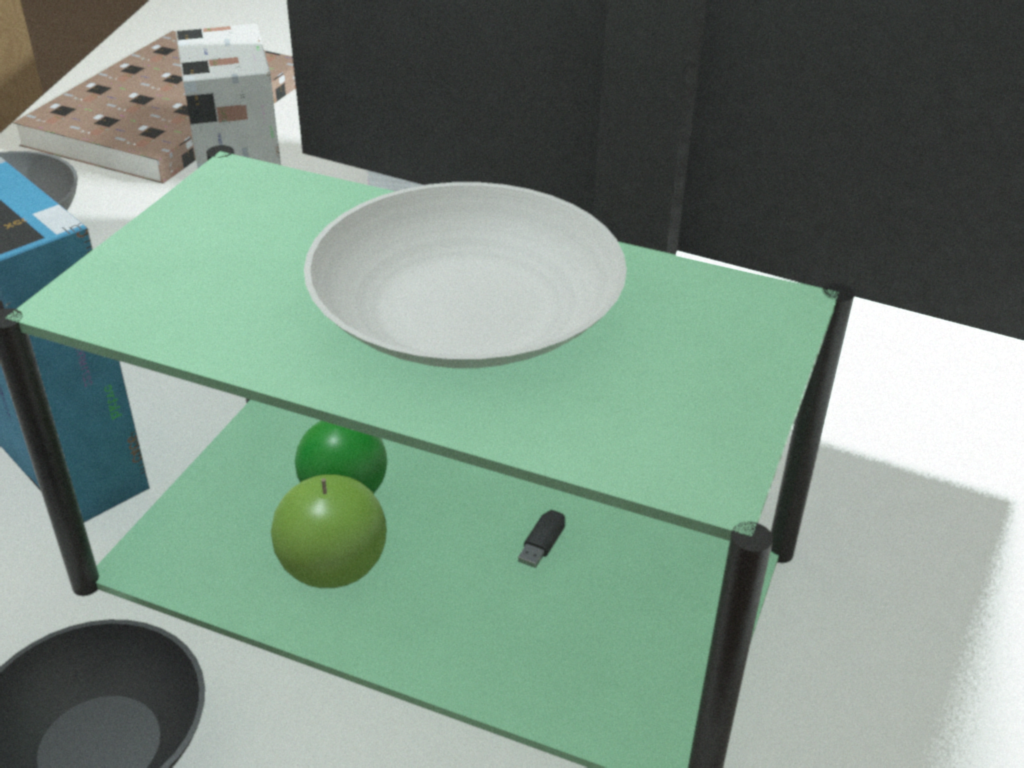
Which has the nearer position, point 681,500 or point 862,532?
point 681,500

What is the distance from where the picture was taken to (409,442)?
522 mm

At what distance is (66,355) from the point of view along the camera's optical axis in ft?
2.21

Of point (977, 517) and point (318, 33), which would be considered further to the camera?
point (318, 33)

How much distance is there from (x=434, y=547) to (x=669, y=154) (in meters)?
0.29

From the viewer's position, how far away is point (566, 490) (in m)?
0.50

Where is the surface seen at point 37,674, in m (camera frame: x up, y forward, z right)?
(-0.152, 0.628, -0.249)

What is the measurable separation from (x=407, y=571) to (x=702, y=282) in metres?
0.25

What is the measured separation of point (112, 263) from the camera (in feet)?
2.04

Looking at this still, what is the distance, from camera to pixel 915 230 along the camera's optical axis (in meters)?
0.75

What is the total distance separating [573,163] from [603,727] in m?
0.39

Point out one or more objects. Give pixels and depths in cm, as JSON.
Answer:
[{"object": "monitor", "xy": [708, 127], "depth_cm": 77.5}, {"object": "USB stick", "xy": [542, 538], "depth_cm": 71.7}]

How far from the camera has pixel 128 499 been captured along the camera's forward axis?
759 mm

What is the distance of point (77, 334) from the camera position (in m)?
0.57

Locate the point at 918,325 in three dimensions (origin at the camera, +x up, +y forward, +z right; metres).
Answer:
(0.045, 0.922, 0.313)

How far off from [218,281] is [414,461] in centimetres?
21.8

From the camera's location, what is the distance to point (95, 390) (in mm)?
701

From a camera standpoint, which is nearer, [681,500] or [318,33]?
[681,500]
